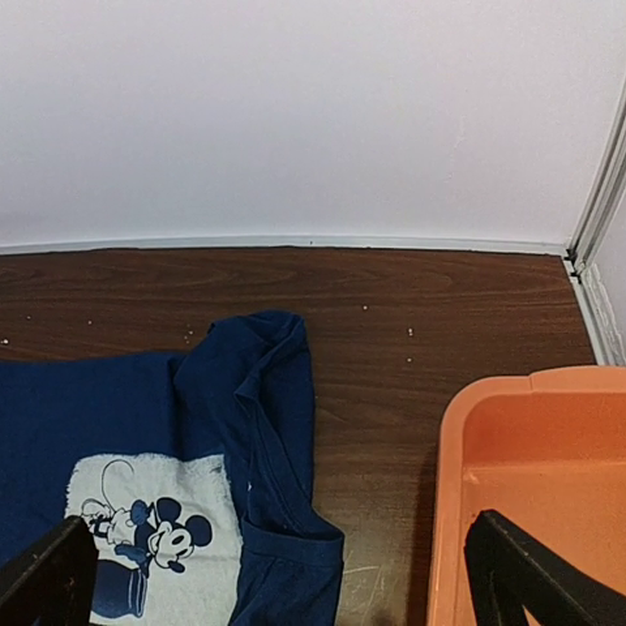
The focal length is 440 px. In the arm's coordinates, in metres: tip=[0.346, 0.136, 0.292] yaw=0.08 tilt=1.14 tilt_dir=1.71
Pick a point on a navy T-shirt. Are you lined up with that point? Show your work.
Navy T-shirt: at (180, 453)
Spot straight below the gripper: (329, 603)
Error right in the picture: about -0.132 m
Error up in the picture: about 0.142 m
Picture right, in the arm's axes = (cos(yaw), sin(yaw)) = (cos(0.08), sin(0.08)) = (0.997, 0.080)
Picture up, in the arm's axes = (-sin(yaw), cos(yaw)) = (-0.080, 0.997)
Move = error right * picture right + error up * picture up = -0.132 * (0.997, 0.080) + 0.142 * (-0.080, 0.997) = (-0.143, 0.131) m
Target = tip + move = (0.346, 0.136) + (-0.143, 0.131) = (0.203, 0.267) m
Length of the move = sqrt((-0.143)^2 + 0.131^2) = 0.194 m
Lined up (within 0.02 m)? 0.194 >= 0.02, so no
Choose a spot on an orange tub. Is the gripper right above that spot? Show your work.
Orange tub: at (574, 450)
Spot straight below the gripper: (329, 603)
Error right in the picture: about 0.231 m
Error up in the picture: about 0.094 m
Picture right, in the arm's axes = (cos(yaw), sin(yaw)) = (cos(0.08), sin(0.08)) = (0.997, 0.080)
Picture up, in the arm's axes = (-sin(yaw), cos(yaw)) = (-0.080, 0.997)
Move = error right * picture right + error up * picture up = 0.231 * (0.997, 0.080) + 0.094 * (-0.080, 0.997) = (0.223, 0.112) m
Target = tip + move = (0.346, 0.136) + (0.223, 0.112) = (0.569, 0.248) m
Length of the move = sqrt(0.223^2 + 0.112^2) = 0.250 m
Lined up (within 0.02 m)? 0.250 >= 0.02, so no
